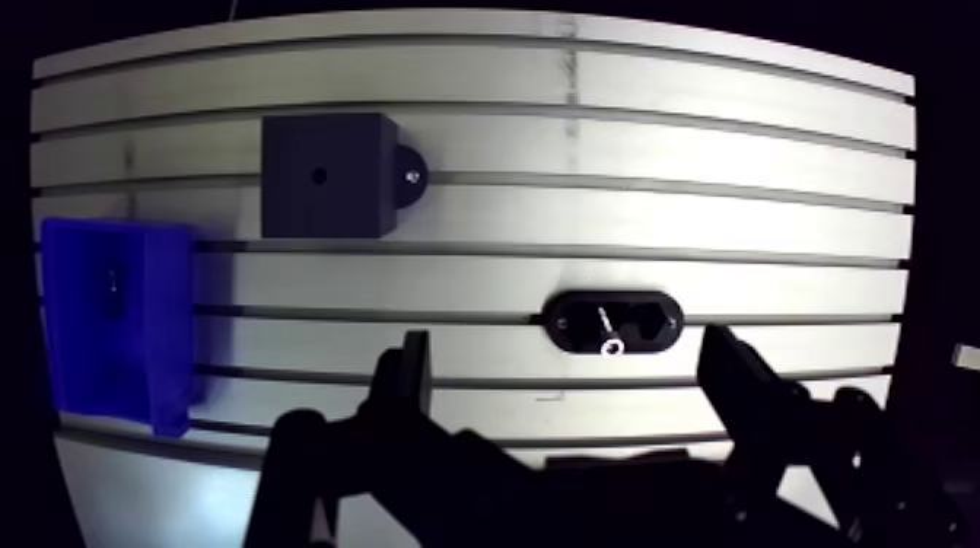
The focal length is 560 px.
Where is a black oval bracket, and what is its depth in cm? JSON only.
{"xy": [651, 314], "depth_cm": 37.7}
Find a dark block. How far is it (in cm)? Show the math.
Pixel: (359, 204)
Edges: (344, 114), (344, 238)
Size in pixels = 238 − 114 = 124 px
Real size ≈ 7.3 cm
Depth = focal length × real size / size in pixels = 560 × 7.3 / 124 = 33.0 cm
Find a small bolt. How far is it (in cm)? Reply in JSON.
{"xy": [113, 287], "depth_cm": 39.2}
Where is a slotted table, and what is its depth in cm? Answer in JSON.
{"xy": [728, 159], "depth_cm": 38.1}
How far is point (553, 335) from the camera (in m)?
0.39
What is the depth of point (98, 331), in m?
0.39
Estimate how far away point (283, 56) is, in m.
0.37
